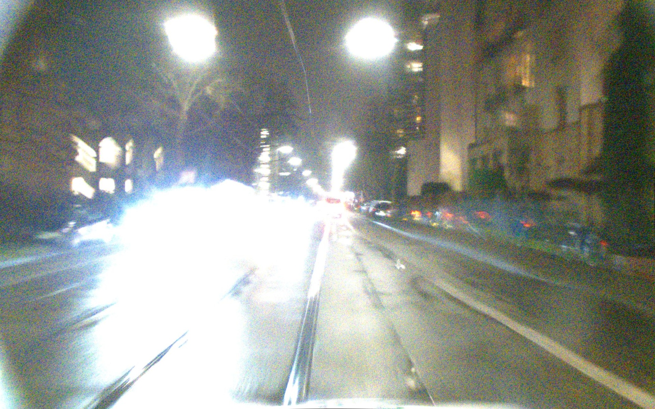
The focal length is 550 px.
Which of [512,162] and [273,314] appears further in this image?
[512,162]

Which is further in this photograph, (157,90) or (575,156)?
(157,90)

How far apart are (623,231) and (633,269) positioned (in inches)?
53.2

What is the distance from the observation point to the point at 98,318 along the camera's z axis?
724 cm

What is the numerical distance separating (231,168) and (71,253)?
33644 mm

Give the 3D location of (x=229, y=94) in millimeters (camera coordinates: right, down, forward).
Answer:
(-5883, -5817, 31439)

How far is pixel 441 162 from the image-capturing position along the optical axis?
6161 centimetres

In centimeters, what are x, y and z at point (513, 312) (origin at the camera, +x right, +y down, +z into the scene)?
(251, 148, 764)

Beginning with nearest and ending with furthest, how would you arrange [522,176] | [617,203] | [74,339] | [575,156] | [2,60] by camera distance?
1. [74,339]
2. [617,203]
3. [2,60]
4. [575,156]
5. [522,176]

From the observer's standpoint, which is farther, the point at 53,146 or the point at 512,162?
the point at 53,146

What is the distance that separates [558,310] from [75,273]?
381 inches

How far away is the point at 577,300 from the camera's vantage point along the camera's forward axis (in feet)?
28.6

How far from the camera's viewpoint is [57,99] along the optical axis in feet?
127

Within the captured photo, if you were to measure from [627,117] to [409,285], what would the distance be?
6958 millimetres

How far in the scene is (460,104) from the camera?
176 ft

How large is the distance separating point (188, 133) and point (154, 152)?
3002cm

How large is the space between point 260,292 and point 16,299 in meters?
3.81

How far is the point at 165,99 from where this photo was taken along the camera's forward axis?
30.5m

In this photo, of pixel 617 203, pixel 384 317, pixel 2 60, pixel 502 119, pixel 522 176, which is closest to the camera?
pixel 384 317

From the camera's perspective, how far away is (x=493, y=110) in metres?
41.1

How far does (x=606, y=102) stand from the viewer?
13477 millimetres

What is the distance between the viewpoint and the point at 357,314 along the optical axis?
24.8 ft

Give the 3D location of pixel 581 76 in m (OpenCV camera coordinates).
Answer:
(12.10, -5.82, 26.85)
